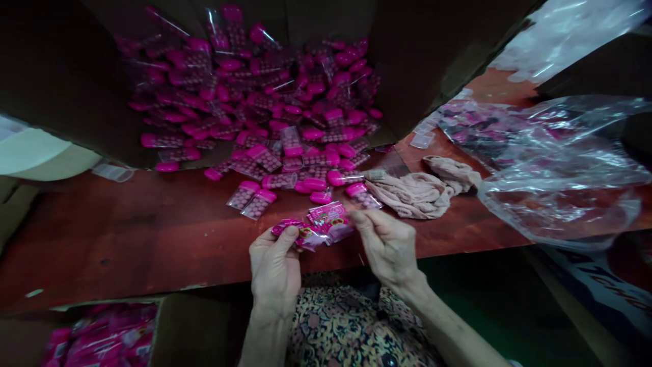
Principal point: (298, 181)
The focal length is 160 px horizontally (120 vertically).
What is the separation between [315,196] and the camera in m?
0.287

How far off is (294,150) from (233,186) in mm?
153

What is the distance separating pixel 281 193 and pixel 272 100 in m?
0.265

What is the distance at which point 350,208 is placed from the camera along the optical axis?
0.287 metres

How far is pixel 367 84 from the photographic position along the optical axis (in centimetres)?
36.3

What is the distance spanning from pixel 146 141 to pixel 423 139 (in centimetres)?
57.7

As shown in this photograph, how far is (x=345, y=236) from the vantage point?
0.855 feet

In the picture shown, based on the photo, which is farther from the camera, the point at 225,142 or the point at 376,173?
the point at 225,142

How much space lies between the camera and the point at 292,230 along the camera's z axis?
0.193 m

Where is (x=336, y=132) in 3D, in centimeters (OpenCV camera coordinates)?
(8.1, -14.0, 34.2)

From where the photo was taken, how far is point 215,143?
357mm

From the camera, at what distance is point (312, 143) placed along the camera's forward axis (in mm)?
343

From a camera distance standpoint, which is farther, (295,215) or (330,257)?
(295,215)

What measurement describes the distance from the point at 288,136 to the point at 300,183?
0.401ft

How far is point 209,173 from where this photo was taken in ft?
1.050

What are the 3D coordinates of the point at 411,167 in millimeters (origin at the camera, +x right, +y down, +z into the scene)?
(232, -41, 329)

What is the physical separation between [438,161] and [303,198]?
10.68 inches

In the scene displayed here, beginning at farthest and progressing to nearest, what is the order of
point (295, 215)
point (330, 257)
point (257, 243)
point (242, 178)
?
point (242, 178) > point (295, 215) > point (330, 257) > point (257, 243)

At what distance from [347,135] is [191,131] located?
0.317 meters

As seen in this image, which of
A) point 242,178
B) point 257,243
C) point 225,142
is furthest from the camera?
point 225,142

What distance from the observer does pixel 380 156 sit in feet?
1.137

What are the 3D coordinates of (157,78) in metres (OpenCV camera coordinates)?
(-0.272, -0.265, 0.309)

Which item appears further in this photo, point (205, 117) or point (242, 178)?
point (205, 117)
